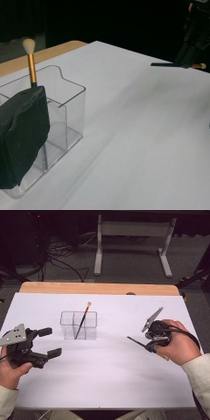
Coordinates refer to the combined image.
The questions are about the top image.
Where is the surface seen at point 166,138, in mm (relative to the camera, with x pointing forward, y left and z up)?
(322, -102, -56)

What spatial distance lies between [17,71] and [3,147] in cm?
44.9

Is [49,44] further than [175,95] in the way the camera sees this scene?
Yes

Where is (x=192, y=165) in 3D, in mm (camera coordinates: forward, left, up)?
(280, -128, -88)

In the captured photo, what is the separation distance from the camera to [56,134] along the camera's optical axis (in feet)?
0.78

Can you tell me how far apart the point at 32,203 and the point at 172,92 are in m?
0.36

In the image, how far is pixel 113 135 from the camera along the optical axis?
0.32 meters

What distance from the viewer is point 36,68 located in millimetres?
493

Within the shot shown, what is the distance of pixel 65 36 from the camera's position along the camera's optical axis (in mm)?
1510

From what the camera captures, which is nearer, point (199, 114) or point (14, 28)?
point (199, 114)

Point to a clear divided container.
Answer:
(60, 108)

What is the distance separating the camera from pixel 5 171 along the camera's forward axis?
7.1cm

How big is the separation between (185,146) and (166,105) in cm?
11.6

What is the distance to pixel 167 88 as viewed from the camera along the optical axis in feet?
1.54

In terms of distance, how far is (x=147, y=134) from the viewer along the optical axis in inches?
12.91

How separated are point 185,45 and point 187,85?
0.572 feet

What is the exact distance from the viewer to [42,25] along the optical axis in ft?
8.73

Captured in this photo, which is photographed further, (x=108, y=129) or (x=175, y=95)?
(x=175, y=95)
